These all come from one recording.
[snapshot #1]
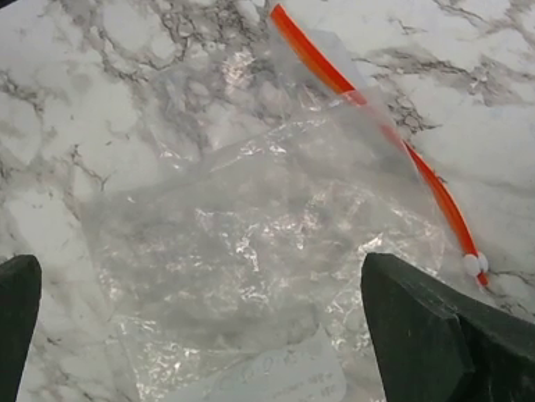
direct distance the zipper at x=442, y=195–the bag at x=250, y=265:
6 in
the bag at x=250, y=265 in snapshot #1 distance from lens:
18 in
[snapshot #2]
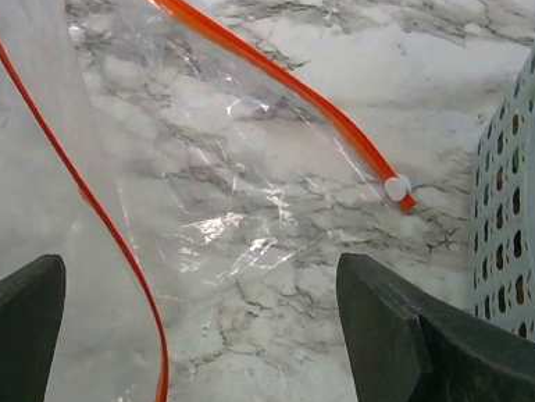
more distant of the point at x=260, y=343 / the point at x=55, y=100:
the point at x=55, y=100
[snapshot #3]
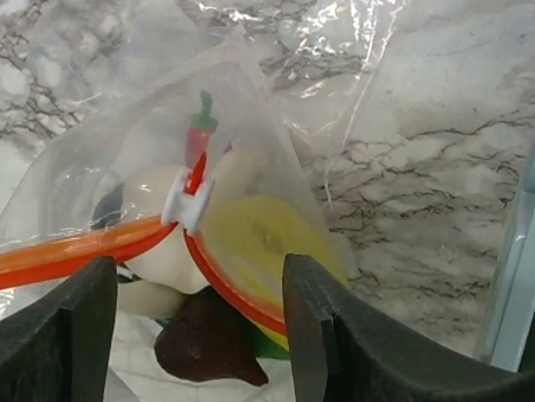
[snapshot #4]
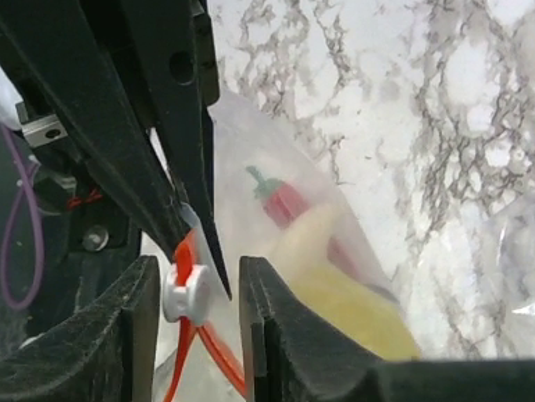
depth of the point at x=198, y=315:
7 in
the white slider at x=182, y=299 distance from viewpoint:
7 in
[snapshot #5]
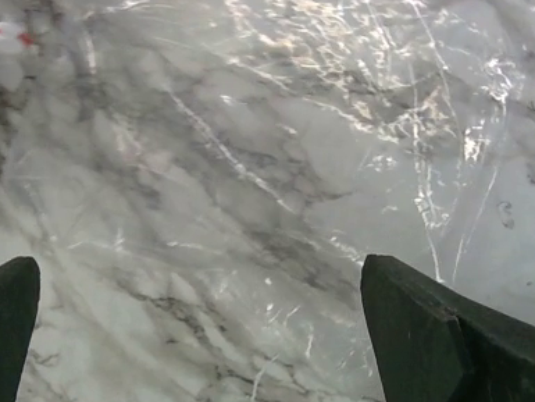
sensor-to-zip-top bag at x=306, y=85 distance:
11 in
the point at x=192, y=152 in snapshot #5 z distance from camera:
12 in
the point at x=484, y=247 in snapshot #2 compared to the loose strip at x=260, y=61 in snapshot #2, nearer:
the point at x=484, y=247 in snapshot #2
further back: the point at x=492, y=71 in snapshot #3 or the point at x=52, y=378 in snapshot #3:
the point at x=492, y=71 in snapshot #3
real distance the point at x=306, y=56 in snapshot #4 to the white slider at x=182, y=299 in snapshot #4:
20 in
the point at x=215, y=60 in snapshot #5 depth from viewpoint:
11 in
